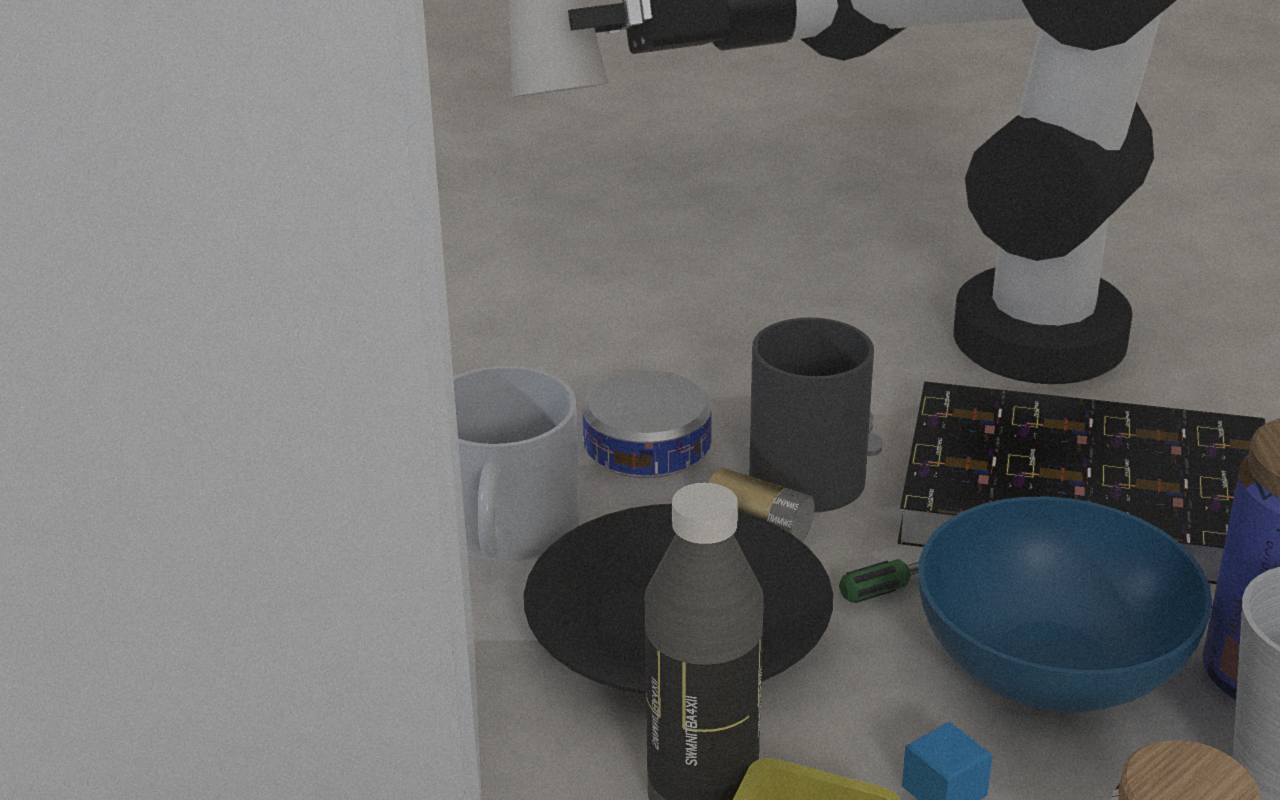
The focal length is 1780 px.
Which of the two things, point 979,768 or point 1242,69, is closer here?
point 979,768

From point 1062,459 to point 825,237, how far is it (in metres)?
0.38

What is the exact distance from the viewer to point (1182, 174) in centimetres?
153.2

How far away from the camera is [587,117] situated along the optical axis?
1.66m

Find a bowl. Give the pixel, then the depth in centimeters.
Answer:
[1062,601], 102.6 centimeters

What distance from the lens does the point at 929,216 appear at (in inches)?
57.87

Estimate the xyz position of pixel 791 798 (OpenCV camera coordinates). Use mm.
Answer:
(75, 197, 882)

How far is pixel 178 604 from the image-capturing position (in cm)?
78.4

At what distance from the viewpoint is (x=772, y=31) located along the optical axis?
4.665ft

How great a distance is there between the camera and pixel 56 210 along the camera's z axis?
2.232ft

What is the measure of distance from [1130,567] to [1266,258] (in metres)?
0.49

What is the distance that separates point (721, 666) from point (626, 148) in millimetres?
839

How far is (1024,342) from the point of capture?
122.9 centimetres

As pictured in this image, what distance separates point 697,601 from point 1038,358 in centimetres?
49.5

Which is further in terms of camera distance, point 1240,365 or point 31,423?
point 1240,365

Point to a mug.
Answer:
(811, 412)

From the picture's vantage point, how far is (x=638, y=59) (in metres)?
1.78

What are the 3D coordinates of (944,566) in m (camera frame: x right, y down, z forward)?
(0.173, 0.094, 1.009)

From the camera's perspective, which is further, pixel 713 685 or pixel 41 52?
pixel 713 685
